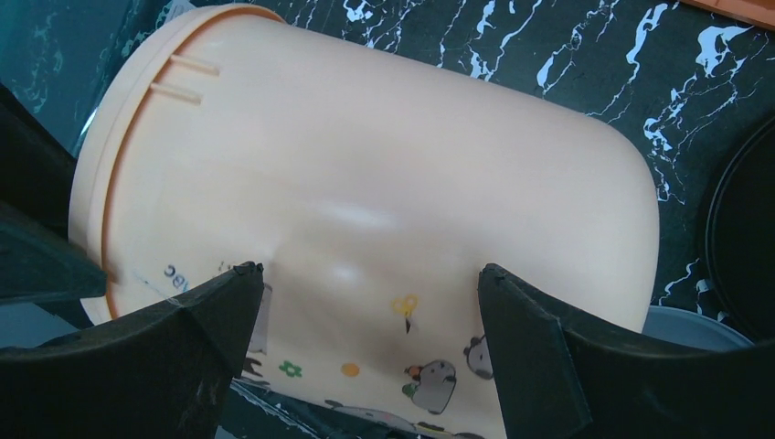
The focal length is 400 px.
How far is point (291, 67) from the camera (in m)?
0.17
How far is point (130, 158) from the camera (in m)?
0.16
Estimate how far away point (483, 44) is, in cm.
35.2
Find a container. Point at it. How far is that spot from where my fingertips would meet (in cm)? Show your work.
Where the fingertips would meet: at (367, 270), depth ≈ 14.9 cm
Container: at (291, 151), depth ≈ 15.5 cm
Ahead = object depth − fingertip depth = 15.5 − 14.9 = 0.6 cm
Right of the fingertips ≈ -3.0 cm
Down from the fingertips ≈ -4.6 cm
Distance = √(ahead² + right² + down²) = √(0.6² + (-3.0)² + (-4.6)²) = 5.5 cm
